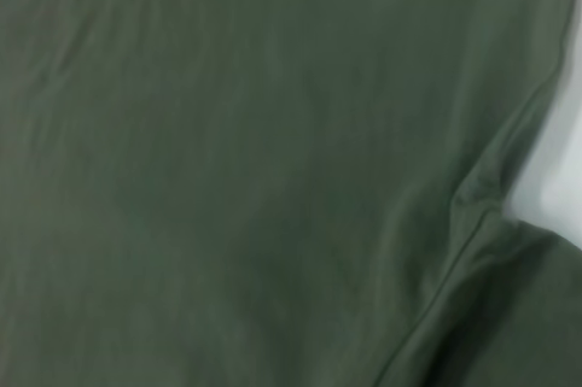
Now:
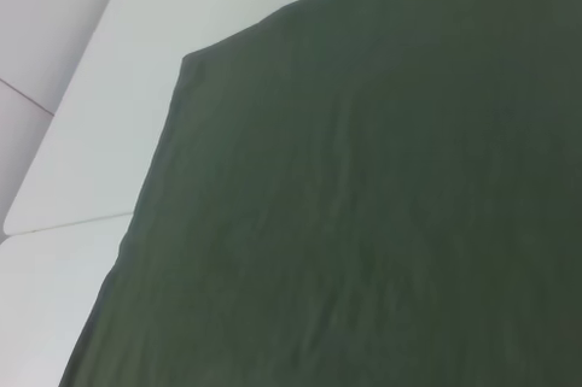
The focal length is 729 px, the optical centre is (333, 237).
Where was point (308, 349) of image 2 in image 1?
[54, 79]
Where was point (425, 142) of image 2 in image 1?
out of view
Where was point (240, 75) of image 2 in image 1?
out of view
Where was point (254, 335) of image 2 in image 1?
out of view
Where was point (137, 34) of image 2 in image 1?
out of view
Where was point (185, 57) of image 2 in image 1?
out of view
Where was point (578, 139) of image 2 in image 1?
out of view
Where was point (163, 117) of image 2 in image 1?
out of view
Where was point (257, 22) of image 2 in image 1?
out of view
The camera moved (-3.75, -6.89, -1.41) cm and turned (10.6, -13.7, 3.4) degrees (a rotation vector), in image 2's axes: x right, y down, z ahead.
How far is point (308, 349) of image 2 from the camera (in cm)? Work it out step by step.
Match in image 1: (54, 79)
Lens distortion: small
With the camera's turn undone = (54, 79) rotated by (-10.6, 13.7, -3.4) degrees = (240, 232)
Parallax in y = 232 - 349 = -117 px
Pixels from centre = 232 - 237 = -5 px
Depth = (focal length * move down - pixels from centre * move ahead) / parallax = (729 * (-6.89) - (-5) * (-1.41)) / (-117) = (-5022.81 - 7.05) / (-117) = -5029.86 / (-117) = 43.0 cm
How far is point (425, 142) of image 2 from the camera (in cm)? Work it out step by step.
Match in image 1: out of view, so can't triangulate
Estimated depth ~ 46.0 cm
